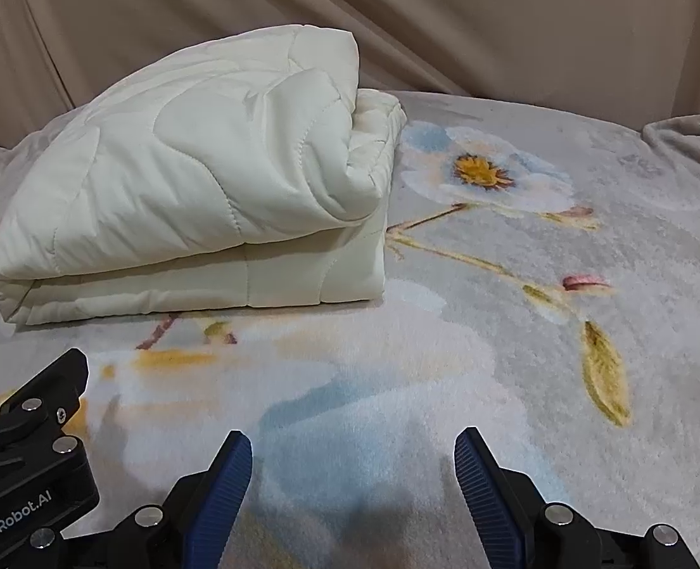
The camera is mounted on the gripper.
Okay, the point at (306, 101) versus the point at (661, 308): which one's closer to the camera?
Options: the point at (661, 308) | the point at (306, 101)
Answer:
the point at (306, 101)
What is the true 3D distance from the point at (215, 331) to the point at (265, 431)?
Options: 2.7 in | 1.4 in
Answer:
2.7 in
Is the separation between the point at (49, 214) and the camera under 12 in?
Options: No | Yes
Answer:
Yes
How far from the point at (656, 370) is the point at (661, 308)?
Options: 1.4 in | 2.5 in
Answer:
2.5 in
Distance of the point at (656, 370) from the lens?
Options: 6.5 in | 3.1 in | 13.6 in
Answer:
6.5 in
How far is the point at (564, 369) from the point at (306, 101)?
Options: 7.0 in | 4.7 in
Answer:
7.0 in
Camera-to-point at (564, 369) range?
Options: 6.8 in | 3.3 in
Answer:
6.8 in
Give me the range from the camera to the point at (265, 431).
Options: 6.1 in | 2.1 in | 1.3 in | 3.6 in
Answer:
6.1 in
